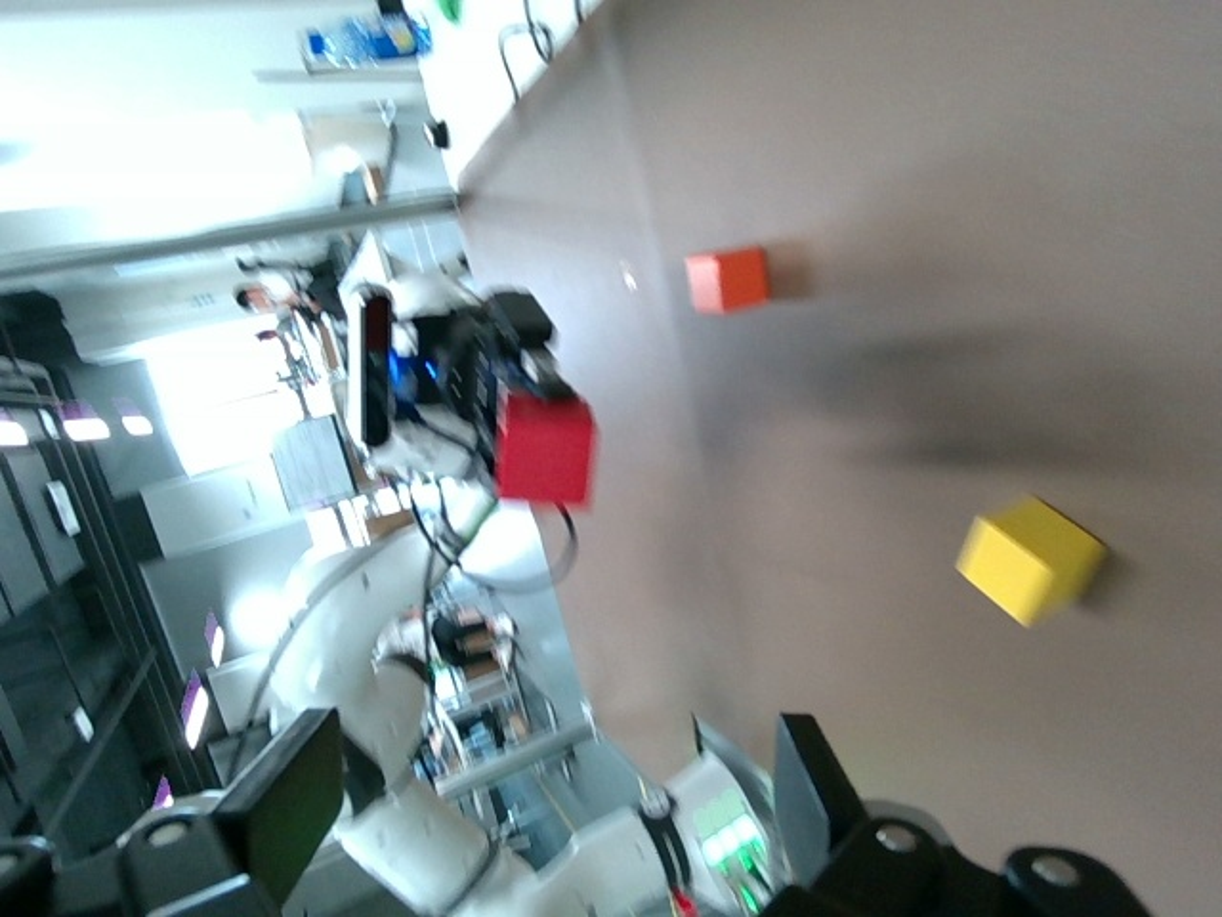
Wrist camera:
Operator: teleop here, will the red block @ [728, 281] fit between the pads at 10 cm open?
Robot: yep
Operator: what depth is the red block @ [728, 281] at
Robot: around 62.2 cm
